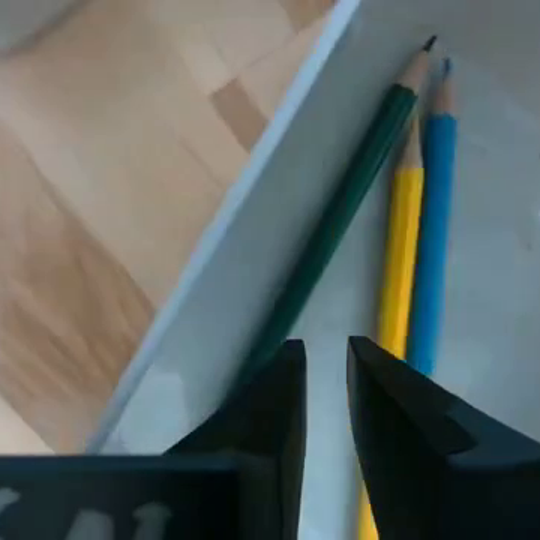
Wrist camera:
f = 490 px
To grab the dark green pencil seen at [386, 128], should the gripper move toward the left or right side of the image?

right

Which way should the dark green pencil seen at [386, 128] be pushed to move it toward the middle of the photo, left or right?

left

